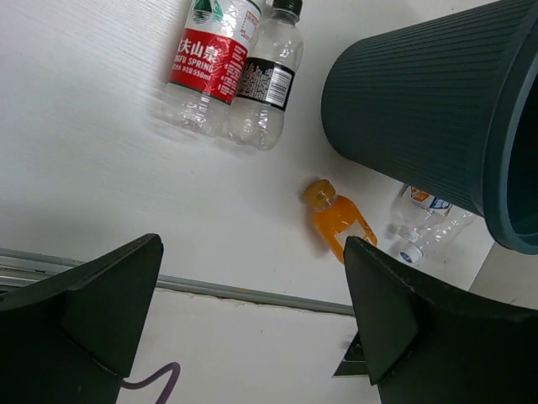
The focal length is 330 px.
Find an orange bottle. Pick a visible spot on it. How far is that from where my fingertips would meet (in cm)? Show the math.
Where the fingertips would meet: pixel (250, 242), depth ≈ 14.9 cm
Orange bottle: pixel (339, 220), depth ≈ 43.2 cm
Forward = object depth - fingertip depth = 43.2 - 14.9 = 28.3 cm
Right of the fingertips ≈ 10.5 cm
Down from the fingertips ≈ 0.4 cm
Straight-line distance = √(forward² + right² + down²) = √(28.3² + 10.5² + 0.4²) = 30.2 cm
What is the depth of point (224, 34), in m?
0.287
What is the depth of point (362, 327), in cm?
12.3
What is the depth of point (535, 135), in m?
0.358
